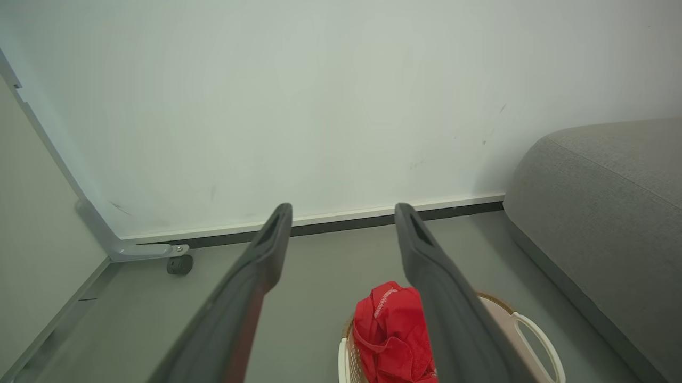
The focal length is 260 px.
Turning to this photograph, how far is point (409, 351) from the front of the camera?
17.81 inches

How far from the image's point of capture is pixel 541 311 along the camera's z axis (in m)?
0.58

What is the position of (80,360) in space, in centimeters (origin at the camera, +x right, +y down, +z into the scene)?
(-57.9, 34.3, 52.5)

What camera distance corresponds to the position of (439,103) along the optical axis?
658mm

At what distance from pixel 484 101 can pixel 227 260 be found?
835 mm

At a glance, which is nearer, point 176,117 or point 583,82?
point 176,117

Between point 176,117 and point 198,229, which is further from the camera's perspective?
point 198,229

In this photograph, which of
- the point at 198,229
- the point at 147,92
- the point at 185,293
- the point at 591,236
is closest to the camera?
the point at 591,236

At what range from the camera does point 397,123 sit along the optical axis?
0.67 m

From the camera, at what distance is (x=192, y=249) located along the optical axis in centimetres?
78.8

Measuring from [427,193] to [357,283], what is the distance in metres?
0.35

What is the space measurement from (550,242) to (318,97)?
621 mm

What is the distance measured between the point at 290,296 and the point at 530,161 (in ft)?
2.21

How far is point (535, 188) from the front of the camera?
1.951 feet

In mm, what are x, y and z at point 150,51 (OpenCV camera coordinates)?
(-401, -317, 513)

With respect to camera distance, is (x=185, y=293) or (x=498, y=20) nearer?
(x=498, y=20)

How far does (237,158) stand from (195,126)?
0.12 m

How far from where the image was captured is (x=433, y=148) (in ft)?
2.38

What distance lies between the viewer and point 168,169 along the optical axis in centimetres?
65.5

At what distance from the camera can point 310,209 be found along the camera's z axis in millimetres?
782

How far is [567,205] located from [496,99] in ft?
1.06

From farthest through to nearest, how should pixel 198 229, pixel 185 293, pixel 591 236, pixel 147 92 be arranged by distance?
pixel 198 229, pixel 185 293, pixel 147 92, pixel 591 236

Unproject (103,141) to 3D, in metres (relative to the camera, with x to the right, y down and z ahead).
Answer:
(-0.574, -0.151, 0.590)
